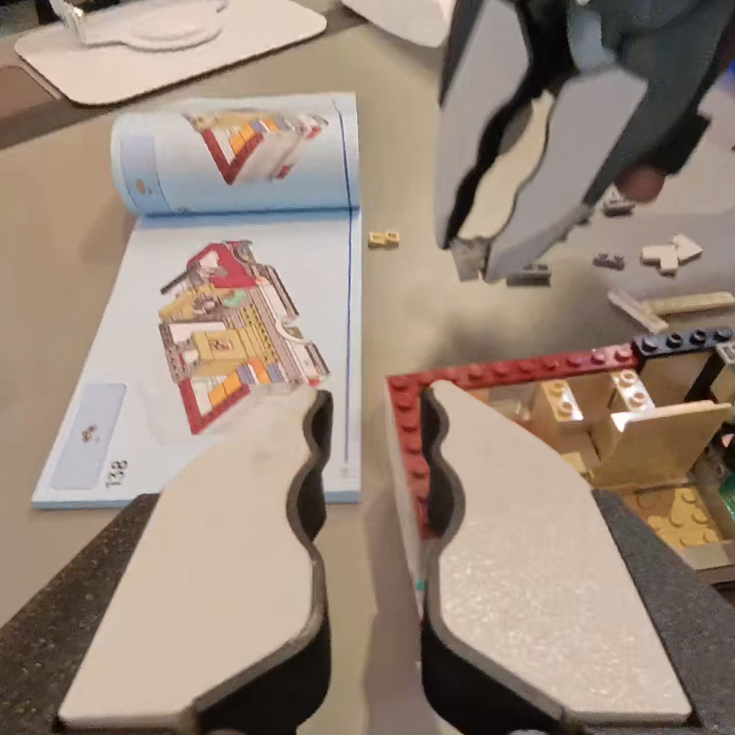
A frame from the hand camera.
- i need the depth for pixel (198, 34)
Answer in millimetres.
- 520 mm
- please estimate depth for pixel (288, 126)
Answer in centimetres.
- 33.2 cm
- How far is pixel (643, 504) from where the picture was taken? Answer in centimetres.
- 19.3 cm
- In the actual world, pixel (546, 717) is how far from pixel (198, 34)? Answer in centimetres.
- 57.3 cm
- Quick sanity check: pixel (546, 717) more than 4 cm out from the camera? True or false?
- true
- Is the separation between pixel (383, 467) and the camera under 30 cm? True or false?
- true
